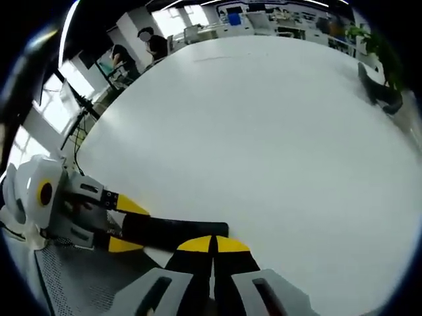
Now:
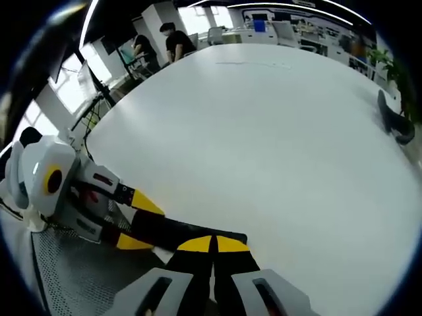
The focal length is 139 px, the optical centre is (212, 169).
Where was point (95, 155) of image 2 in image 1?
[85, 170]
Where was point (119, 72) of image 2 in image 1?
[101, 84]
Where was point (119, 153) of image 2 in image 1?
[107, 163]
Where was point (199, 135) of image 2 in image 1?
[179, 134]
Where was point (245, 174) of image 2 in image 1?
[228, 166]
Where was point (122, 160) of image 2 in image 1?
[111, 170]
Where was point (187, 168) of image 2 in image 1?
[171, 168]
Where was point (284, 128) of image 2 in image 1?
[264, 113]
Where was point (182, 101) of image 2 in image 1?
[162, 104]
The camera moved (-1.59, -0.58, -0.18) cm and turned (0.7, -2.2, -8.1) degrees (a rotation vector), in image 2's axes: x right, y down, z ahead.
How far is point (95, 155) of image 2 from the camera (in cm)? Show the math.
Match in image 1: (85, 170)
Lens distortion: too large to triangulate
Estimated depth: about 33.0 cm
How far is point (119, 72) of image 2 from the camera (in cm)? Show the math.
Match in image 1: (101, 84)
Lens distortion: too large to triangulate
Estimated depth: about 153.0 cm
